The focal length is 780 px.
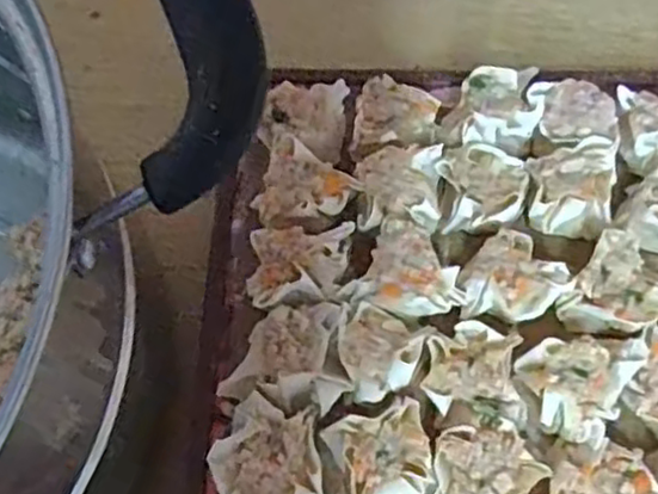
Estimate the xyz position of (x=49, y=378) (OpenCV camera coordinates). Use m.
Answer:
(-0.099, 0.047, 0.276)

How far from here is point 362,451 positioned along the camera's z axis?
0.847 ft

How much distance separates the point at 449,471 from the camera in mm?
257

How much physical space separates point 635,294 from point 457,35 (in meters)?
0.15

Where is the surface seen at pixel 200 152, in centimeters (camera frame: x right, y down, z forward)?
(-3.0, -2.2, 18.5)

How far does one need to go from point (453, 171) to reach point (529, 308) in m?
0.06

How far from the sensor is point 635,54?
355mm

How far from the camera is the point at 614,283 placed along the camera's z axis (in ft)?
0.91

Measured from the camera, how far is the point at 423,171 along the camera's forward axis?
0.987 feet

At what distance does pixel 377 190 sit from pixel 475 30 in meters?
0.12

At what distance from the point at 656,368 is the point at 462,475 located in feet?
0.25

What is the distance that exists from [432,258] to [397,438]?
65mm

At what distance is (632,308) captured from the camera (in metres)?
0.27

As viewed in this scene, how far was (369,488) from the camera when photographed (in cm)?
25.3

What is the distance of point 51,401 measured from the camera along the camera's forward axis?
0.28m

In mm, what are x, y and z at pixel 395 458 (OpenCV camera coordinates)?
(22, 70, 258)

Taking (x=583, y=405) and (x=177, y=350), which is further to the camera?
(x=177, y=350)

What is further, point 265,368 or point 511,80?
point 511,80

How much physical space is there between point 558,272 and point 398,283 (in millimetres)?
58

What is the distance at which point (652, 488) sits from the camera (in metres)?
0.25
